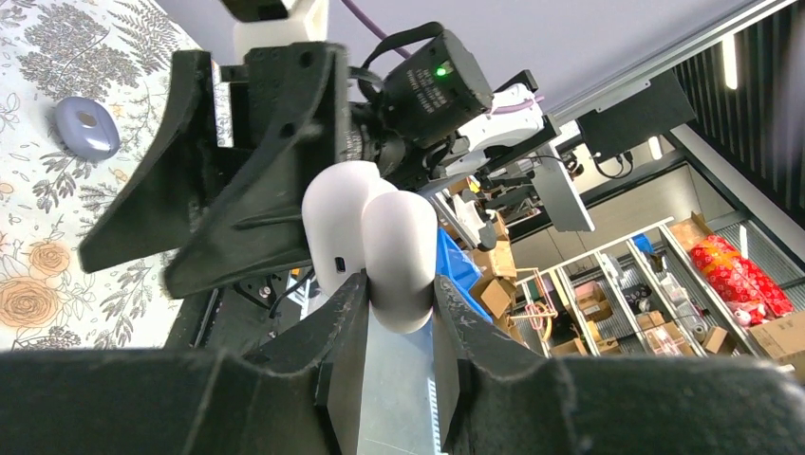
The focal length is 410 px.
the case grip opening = 0.02 m.
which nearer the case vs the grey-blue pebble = The case.
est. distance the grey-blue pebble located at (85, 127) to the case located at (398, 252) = 0.40 m.
